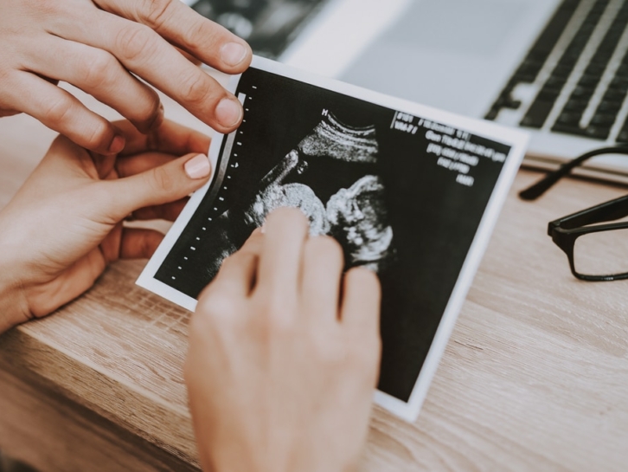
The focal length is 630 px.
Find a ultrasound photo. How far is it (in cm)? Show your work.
Pixel: (351, 202)
Endpoints: (216, 171), (483, 238)
Size in pixels = √((483 - 216)² + (238 - 171)²) = 275 px
Real size ≈ 11.5 cm
Distance = focal length × real size / size in pixels = 630 × 11.5 / 275 = 26.3 cm
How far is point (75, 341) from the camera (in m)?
0.275
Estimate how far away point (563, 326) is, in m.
0.269
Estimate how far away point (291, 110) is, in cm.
28.0
